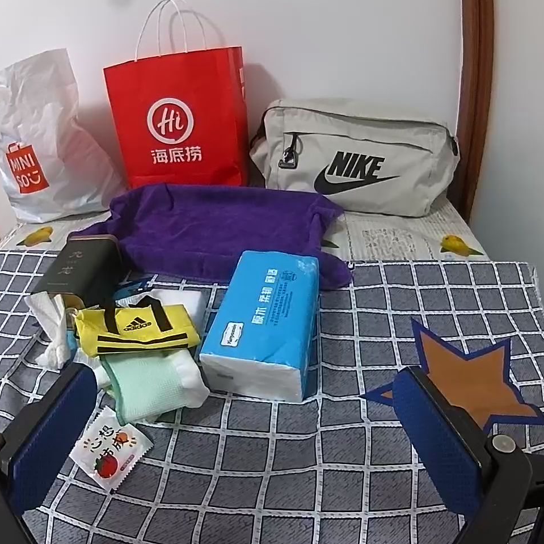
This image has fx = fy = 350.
To widen the gap between the blue tissue pack and the small strawberry sachet at (110, 450), which way in the picture should the blue tissue pack be slid, left or right? Answer: right
A person faces the camera. To push the blue tissue pack toward the small strawberry sachet at (110, 450), which way should they slide it, their left or right? Answer: right
